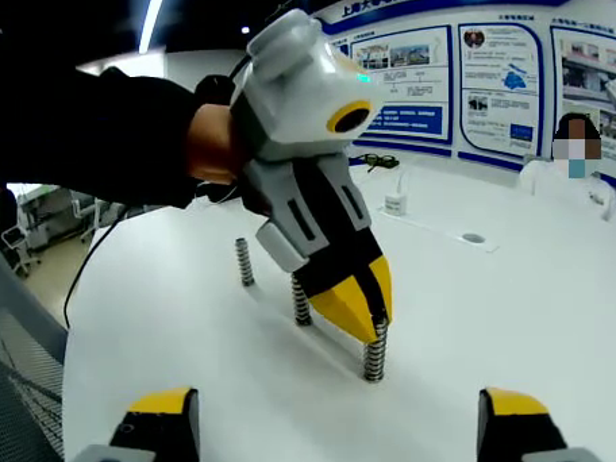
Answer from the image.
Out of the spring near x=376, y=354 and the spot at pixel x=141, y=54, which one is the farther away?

spot at pixel x=141, y=54

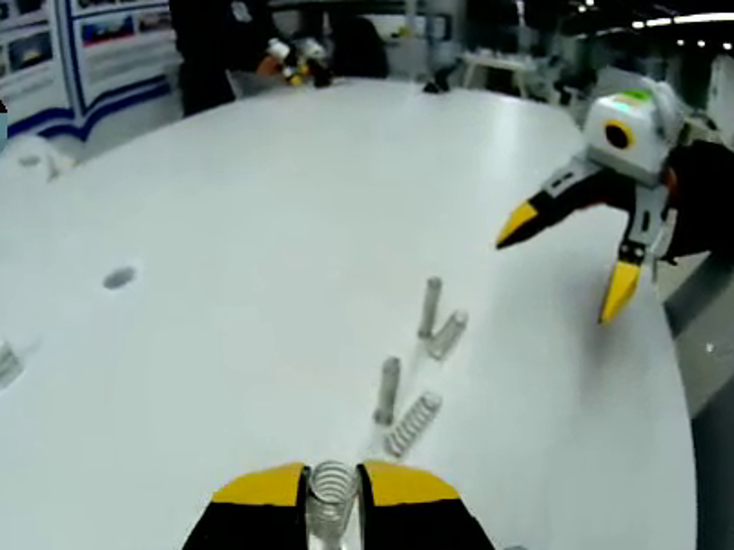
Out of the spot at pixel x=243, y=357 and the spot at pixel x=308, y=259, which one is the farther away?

spot at pixel x=308, y=259

